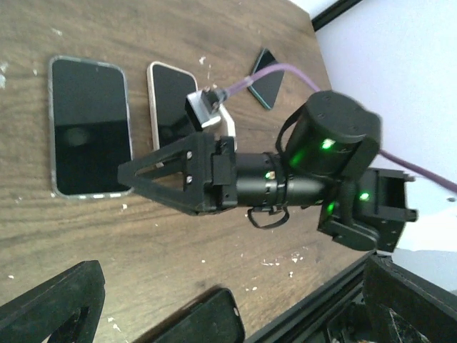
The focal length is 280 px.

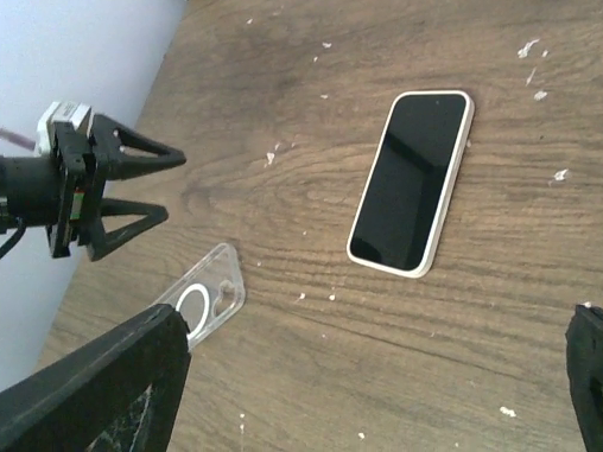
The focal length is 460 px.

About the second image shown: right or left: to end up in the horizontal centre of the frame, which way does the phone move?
left
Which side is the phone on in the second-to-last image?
left
